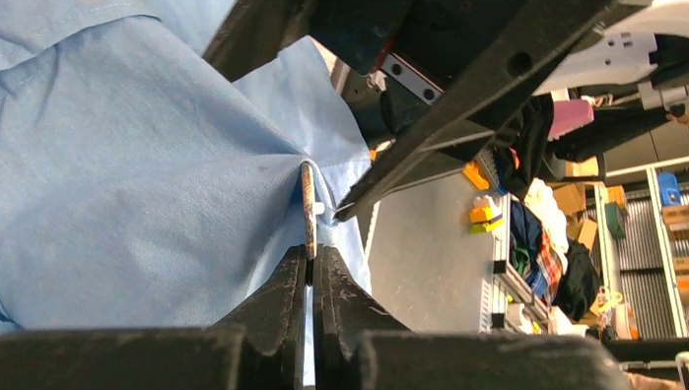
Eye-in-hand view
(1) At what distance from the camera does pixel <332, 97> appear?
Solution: ~54.4 cm.
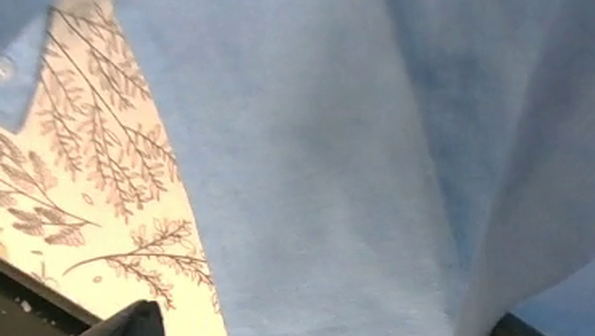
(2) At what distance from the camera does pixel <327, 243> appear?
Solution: ~25.0 cm.
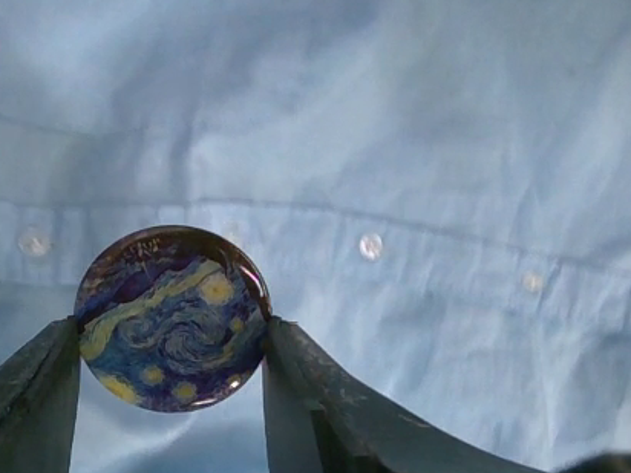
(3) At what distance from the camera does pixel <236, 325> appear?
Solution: ~14.1 cm.
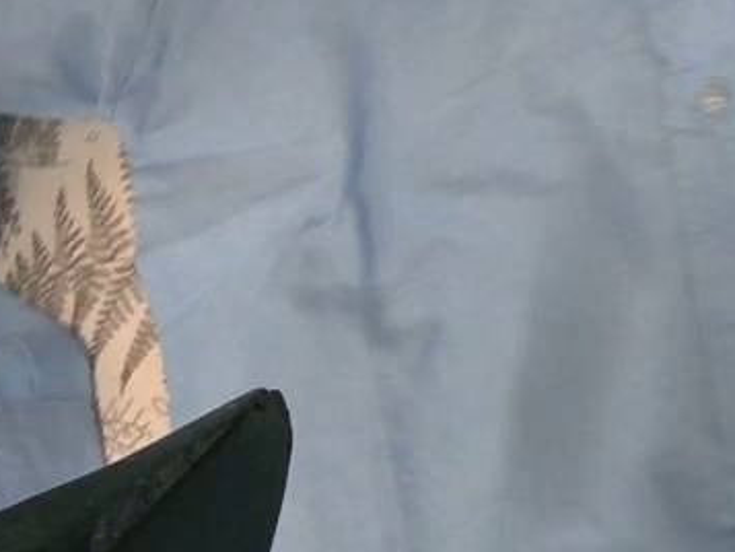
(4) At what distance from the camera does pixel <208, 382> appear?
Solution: ~32.4 cm.
